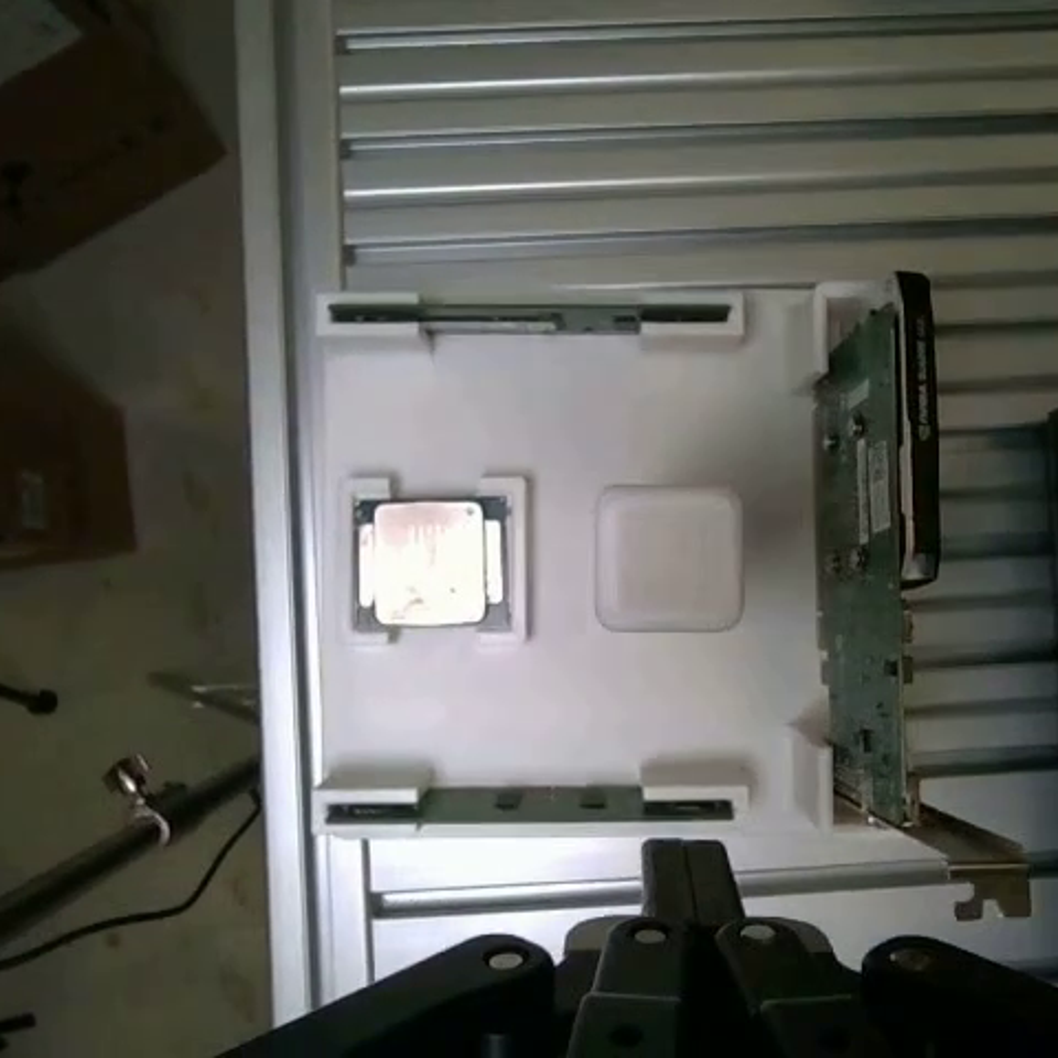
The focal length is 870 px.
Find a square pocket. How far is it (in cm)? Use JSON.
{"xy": [668, 554], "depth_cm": 16.9}
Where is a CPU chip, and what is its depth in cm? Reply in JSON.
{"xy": [430, 554], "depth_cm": 29.8}
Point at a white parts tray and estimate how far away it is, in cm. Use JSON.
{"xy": [554, 706], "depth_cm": 31.0}
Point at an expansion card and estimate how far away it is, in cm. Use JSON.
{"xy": [871, 554], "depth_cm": 25.5}
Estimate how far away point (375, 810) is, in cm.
28.8
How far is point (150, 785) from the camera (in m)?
1.158
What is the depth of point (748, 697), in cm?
31.1
